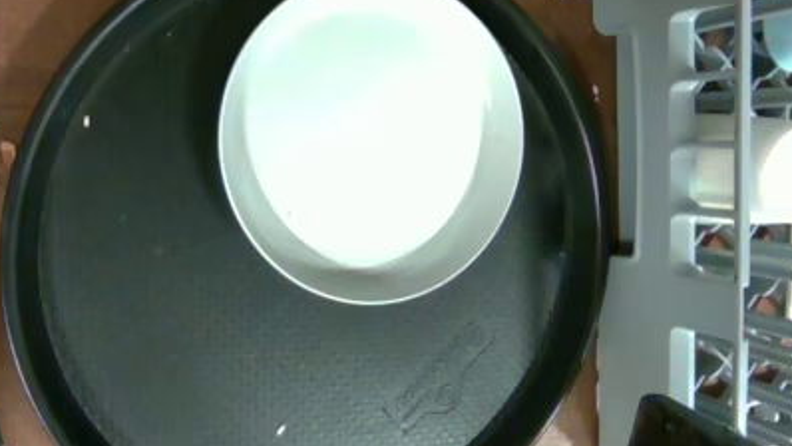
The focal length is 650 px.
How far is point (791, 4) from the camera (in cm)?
36.3
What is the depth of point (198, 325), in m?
0.358
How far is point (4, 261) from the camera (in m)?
0.309
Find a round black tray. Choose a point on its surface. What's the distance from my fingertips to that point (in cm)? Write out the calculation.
Where the fingertips would meet: at (315, 433), depth ≈ 9.5 cm
Round black tray: at (283, 421), depth ≈ 37.8 cm
Ahead = object depth - fingertip depth = 37.8 - 9.5 = 28.3 cm
Right of the fingertips ≈ -2.1 cm
Down from the fingertips ≈ 9.3 cm
Distance = sqrt(ahead^2 + right^2 + down^2) = sqrt(28.3^2 + (-2.1)^2 + 9.3^2) = 29.9 cm
